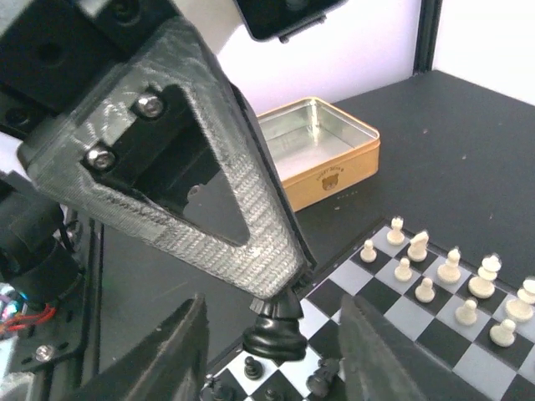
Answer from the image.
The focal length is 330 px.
You point straight at the board at <500, 373> after moving 0.171 m to the right and 0.148 m down.
Seen from the hand camera, aiming at the black pawn at <253, 369> calls for a shift down.
To be level with the board at <500, 373>, the gripper must still advance 0.092 m.
Measured against the claw, the black pawn at <253, 369> lies left.
The fingertips would come level with the black pawn at <253, 369> after a forward move of 0.107 m.
